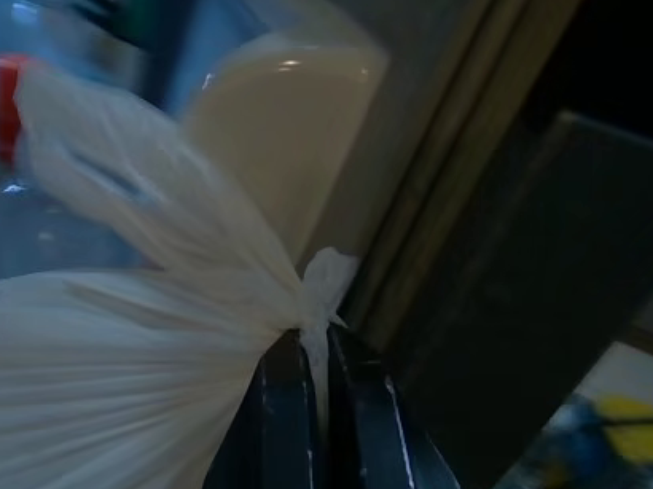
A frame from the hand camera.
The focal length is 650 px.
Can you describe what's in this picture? My dark gripper fingers are pinching the gathered part of a whitish plastic bag, with a pale smooth object and dark, blurry surroundings behind it.
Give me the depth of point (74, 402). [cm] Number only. 10.8
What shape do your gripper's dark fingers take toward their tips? Tapered and narrow
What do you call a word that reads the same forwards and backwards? It's called a palindrome.
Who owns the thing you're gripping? I can't tell from the photo who owns it.
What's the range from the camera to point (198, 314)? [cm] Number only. 11.6
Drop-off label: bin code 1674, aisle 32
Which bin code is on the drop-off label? The bin code is 1674.
